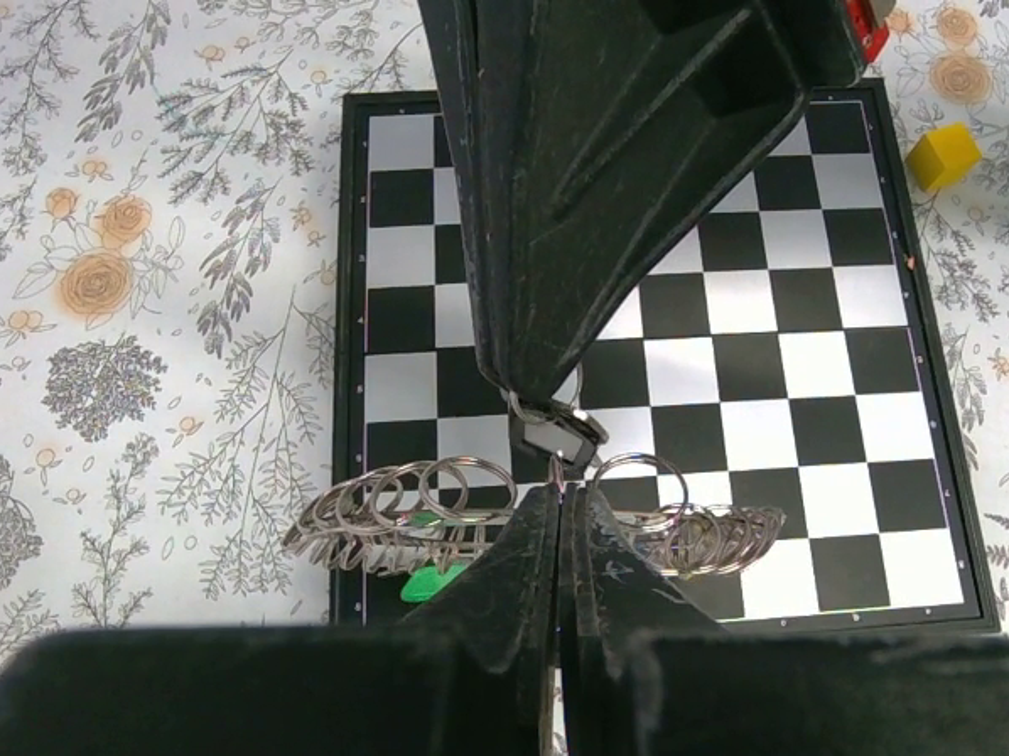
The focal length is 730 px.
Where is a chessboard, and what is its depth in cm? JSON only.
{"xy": [763, 367], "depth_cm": 37.5}
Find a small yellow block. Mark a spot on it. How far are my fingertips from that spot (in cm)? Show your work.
Where the fingertips would meet: at (569, 504), depth: about 14.9 cm
Small yellow block: at (942, 159), depth: about 40.9 cm
Forward = object depth - fingertip depth = 40.9 - 14.9 = 26.0 cm
Right of the fingertips: about 20.8 cm
Down from the fingertips: about -16.3 cm
Straight-line distance = sqrt(forward^2 + right^2 + down^2) = sqrt(26.0^2 + 20.8^2 + (-16.3)^2) = 37.1 cm
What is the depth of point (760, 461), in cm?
36.1
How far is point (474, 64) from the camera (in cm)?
11.9
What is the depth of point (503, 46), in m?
0.11
